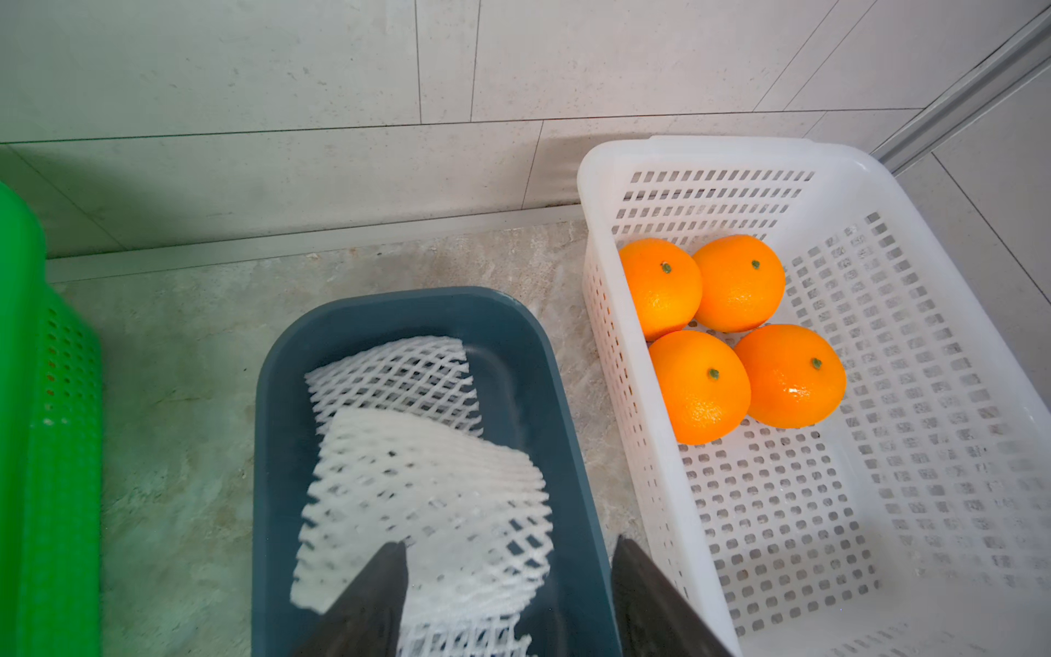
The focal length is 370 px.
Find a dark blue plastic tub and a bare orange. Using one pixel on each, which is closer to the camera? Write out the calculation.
Dark blue plastic tub: pixel (567, 619), depth ~ 22.4 cm
Bare orange: pixel (662, 272), depth ~ 26.4 cm
Compare the depths: 22.4 < 26.4
Answer: dark blue plastic tub
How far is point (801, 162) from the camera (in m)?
0.273
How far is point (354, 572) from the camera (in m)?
0.160
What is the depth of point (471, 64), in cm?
23.5
